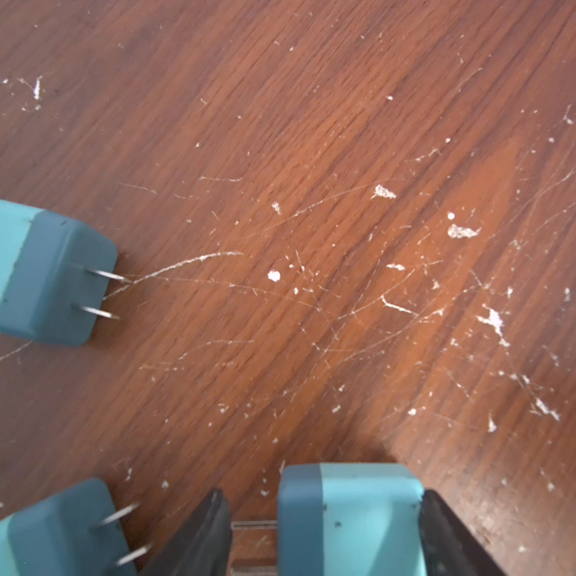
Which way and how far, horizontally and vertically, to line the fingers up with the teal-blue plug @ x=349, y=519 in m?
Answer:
0.009 m to the right, 0.003 m down.
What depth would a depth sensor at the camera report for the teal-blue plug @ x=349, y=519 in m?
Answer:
0.093 m.
